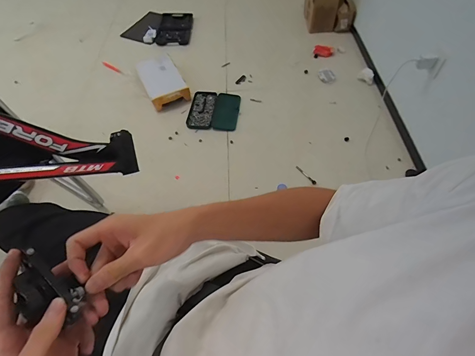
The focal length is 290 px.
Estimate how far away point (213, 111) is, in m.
1.409
